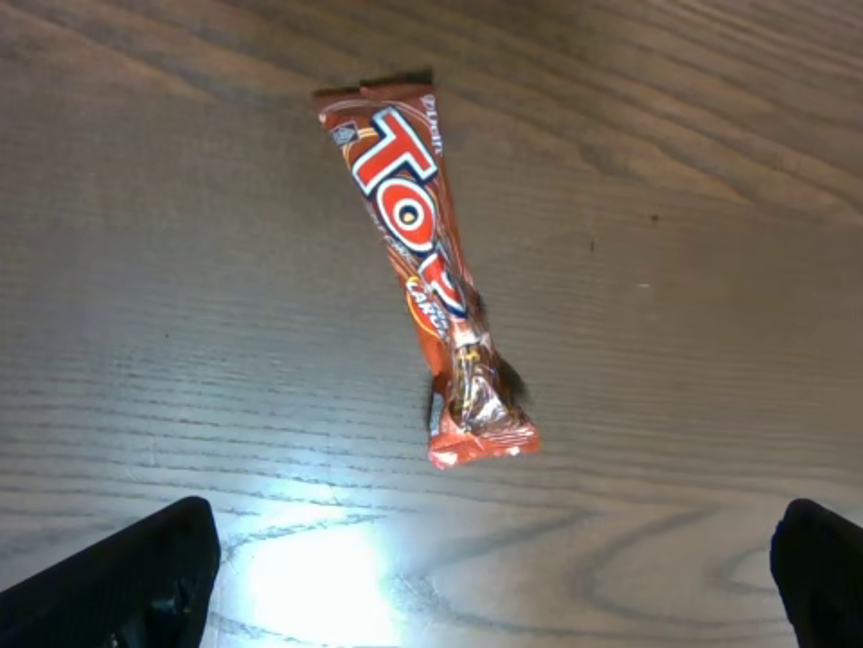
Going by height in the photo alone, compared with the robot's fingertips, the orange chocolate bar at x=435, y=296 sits higher.
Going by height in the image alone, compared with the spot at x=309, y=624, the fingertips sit higher.
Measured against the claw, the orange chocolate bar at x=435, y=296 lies left.
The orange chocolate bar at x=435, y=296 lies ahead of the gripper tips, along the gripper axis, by 16 centimeters.
